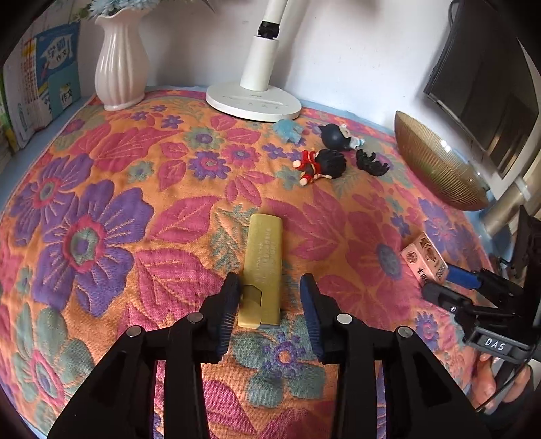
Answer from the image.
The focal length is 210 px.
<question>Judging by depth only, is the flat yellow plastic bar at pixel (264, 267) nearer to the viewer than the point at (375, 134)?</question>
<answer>Yes</answer>
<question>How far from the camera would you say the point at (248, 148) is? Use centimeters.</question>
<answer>~21.5 cm</answer>
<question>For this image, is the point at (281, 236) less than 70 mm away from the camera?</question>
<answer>No</answer>
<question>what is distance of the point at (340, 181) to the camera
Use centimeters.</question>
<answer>~22.0 cm</answer>
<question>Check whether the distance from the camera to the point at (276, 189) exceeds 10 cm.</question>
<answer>Yes</answer>
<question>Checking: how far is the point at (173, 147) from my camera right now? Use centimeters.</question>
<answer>~18.9 cm</answer>
